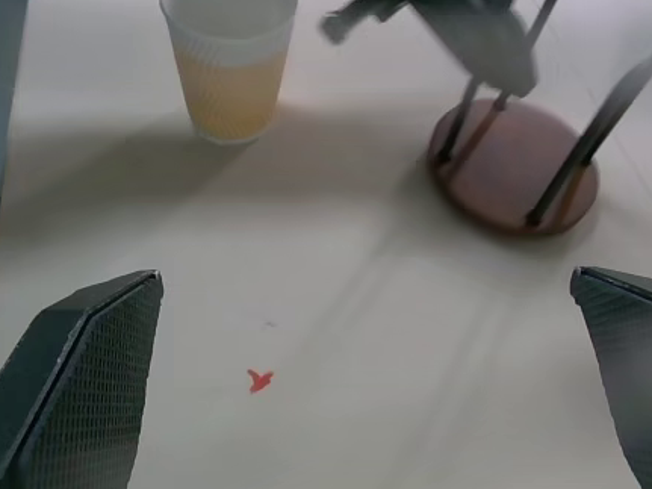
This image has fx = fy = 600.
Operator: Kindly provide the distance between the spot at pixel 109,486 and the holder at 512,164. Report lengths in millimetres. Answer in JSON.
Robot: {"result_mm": 343}
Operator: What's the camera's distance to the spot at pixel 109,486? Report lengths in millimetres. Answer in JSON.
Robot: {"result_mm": 76}
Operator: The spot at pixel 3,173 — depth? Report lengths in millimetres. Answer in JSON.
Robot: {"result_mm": 341}
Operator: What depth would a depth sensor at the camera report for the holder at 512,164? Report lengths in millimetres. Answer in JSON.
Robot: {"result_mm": 377}
